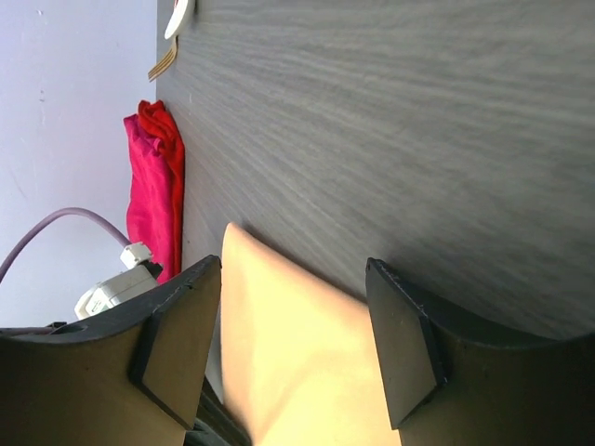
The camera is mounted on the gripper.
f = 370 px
Q1. How far ahead of the fingertips is the gold fork, measured along the gripper's pointing direction?
A1. 37.4 cm.

Q2. In which direction and by how much should the end effector translate sideways to align with the cloth seen at (x=302, y=380)?
A2. Right by 0.5 cm.

Q3. Is the target, the gold fork, left or right of where the fingers are?
A3. Left.

Q4. For this image, determine the depth of the cloth seen at (x=302, y=380).
A4. 20.5 cm.

